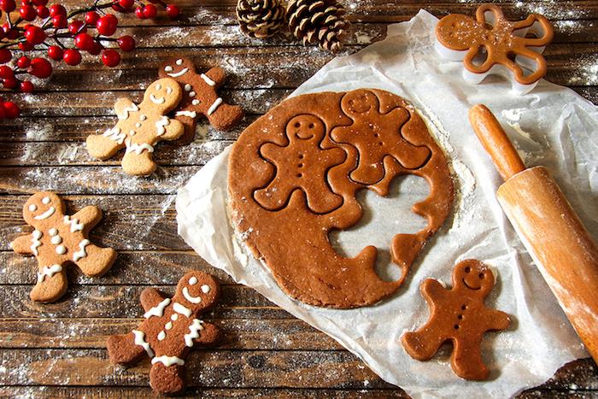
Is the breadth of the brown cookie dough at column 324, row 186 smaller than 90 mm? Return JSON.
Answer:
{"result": false}
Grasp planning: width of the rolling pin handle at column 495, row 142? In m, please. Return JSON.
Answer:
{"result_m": 0.024}
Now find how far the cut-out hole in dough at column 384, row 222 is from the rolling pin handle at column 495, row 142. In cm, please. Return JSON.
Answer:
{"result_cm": 13.3}
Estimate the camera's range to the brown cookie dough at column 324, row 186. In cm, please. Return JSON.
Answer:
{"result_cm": 83.1}
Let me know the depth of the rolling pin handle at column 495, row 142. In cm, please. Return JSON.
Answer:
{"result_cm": 80.9}
